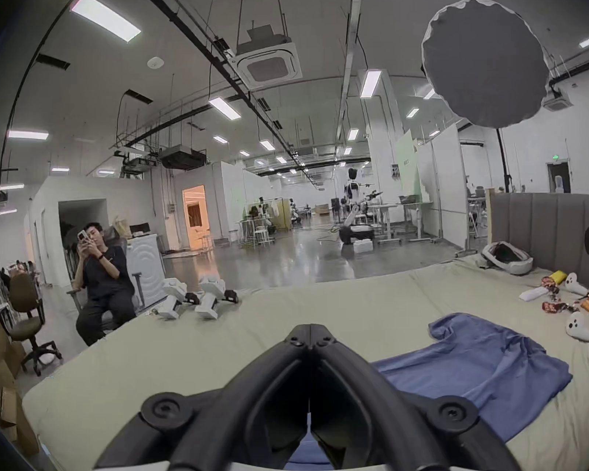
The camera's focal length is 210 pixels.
[INFO] extra camera distance point [287, 147] compared to point [389, 185]: 2.09 m
[INFO] viewer distance to point [311, 130]: 7.45 m
[INFO] Distance (point [289, 264], point [389, 185]): 3.86 m
[INFO] depth to point [289, 264]: 3.57 m
